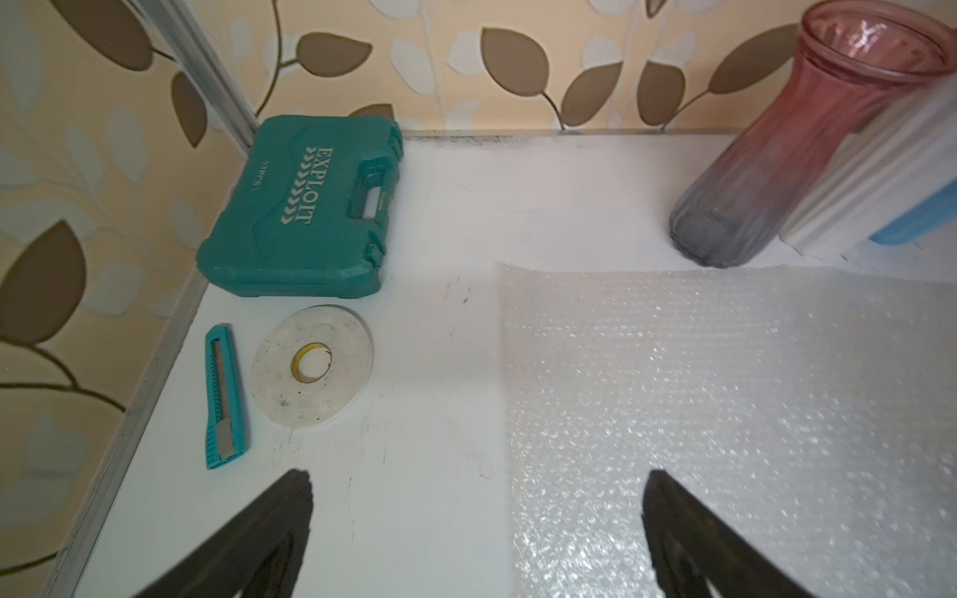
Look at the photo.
Need to know: does aligning with the tape roll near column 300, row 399 require a leftward move of the jaws? (yes/no)

yes

What's the distance from my viewpoint to the green tool case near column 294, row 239?

36.6 cm

how much to nudge the hand left or right for the bubble wrap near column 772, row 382

29.8 cm to the right

Measured only along the gripper's pointing direction, how far away from the fingertips is the bubble wrap?

19.9 cm

need to line the fingers up with the teal utility knife near column 227, row 422, which way, left or right?

left

